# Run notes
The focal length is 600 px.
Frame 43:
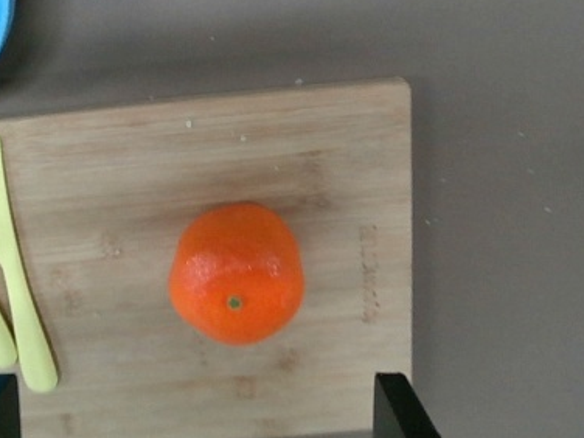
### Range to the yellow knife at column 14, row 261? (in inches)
14.0

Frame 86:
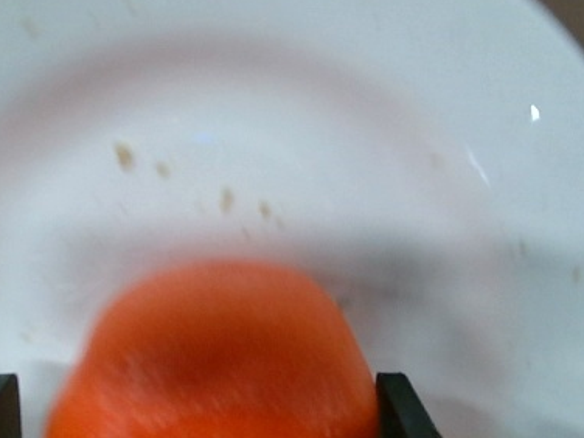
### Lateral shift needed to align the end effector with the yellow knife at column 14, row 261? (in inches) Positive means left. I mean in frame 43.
4.8

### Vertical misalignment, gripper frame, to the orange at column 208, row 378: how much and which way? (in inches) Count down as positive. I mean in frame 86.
-0.9

